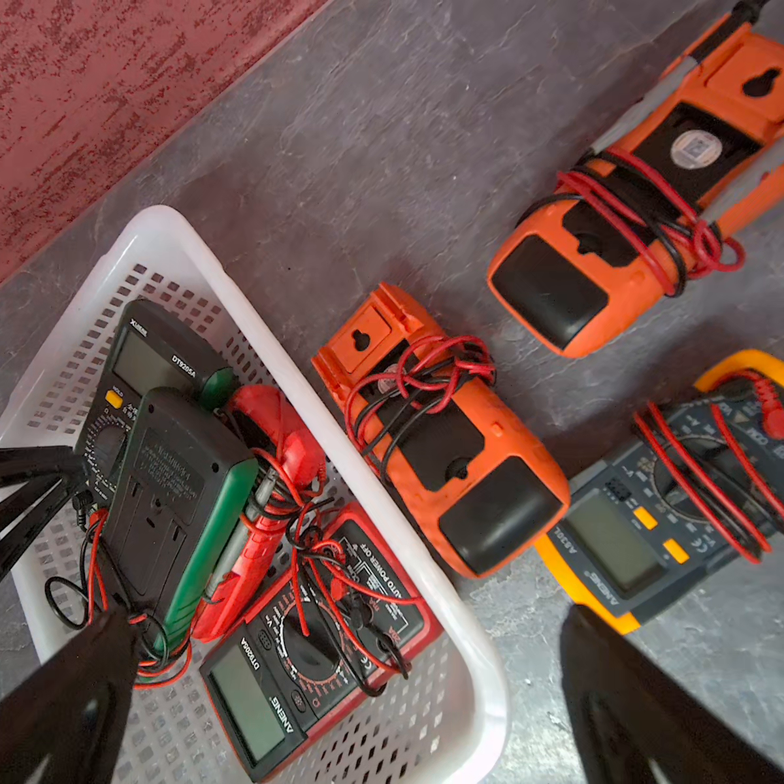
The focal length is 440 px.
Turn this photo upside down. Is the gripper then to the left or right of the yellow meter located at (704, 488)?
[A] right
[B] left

A

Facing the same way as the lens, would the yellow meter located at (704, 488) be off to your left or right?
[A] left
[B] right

B

